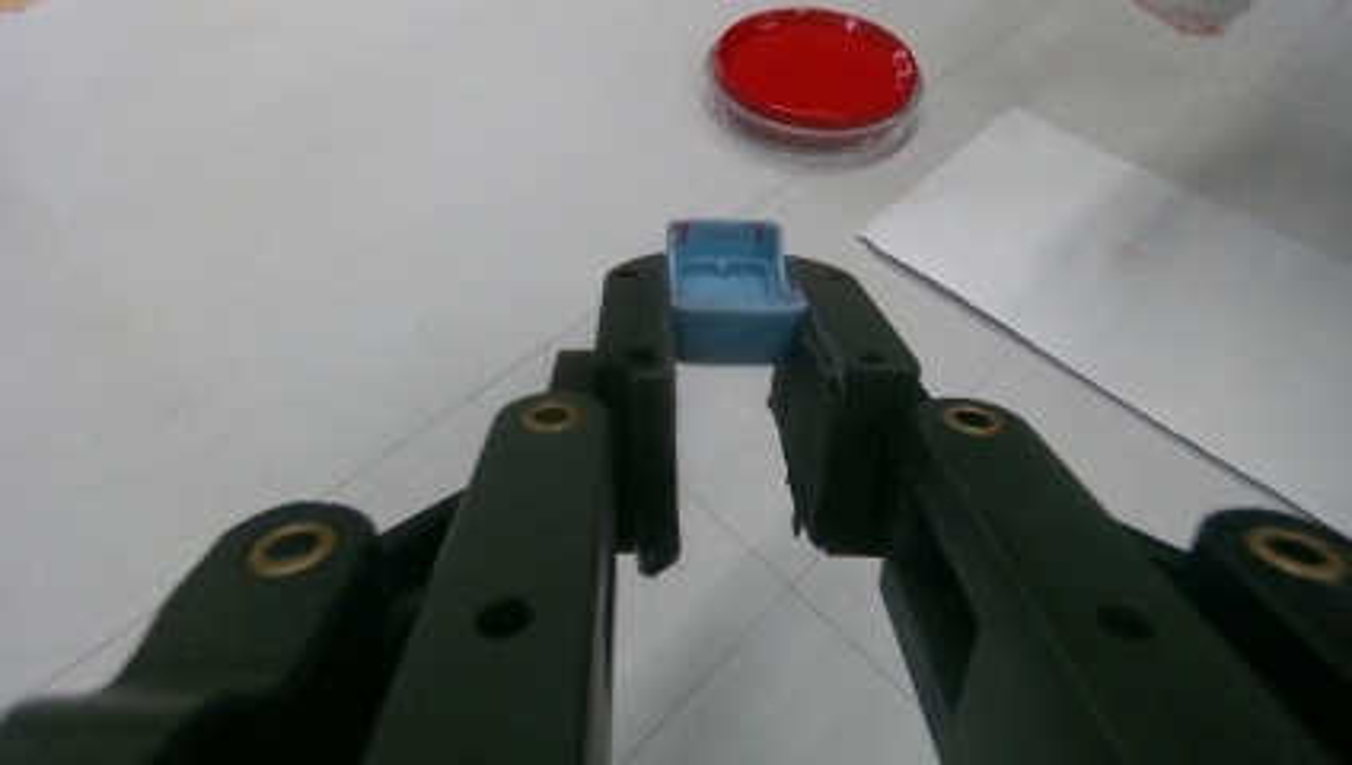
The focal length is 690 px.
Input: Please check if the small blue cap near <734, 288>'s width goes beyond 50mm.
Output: No.
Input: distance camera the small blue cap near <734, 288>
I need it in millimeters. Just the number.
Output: 110
